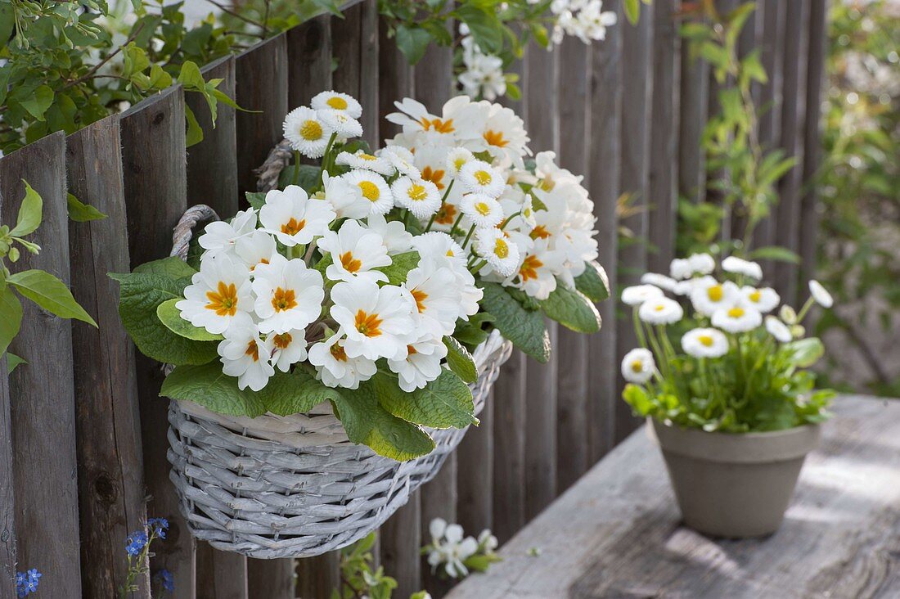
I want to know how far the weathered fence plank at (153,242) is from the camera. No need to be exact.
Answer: It's about 1059mm away.
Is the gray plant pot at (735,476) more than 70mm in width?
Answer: yes
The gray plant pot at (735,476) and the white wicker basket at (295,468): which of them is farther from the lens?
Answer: Probably the gray plant pot.
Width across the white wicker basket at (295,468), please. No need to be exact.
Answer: About 253mm.
